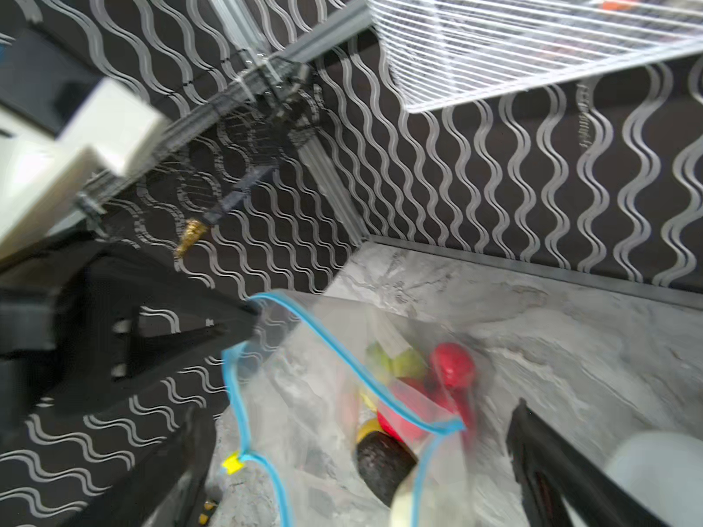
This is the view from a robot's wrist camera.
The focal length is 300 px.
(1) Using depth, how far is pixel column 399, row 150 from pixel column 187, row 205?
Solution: Approximately 39 cm.
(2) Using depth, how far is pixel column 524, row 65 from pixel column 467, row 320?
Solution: Approximately 34 cm.
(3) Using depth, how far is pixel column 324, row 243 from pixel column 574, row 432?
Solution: Approximately 57 cm.
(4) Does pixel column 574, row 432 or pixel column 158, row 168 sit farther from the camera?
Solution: Pixel column 158, row 168.
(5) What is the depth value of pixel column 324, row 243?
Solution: Approximately 74 cm.
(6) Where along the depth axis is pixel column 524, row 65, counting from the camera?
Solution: Approximately 19 cm.
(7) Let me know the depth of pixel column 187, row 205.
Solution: Approximately 53 cm.
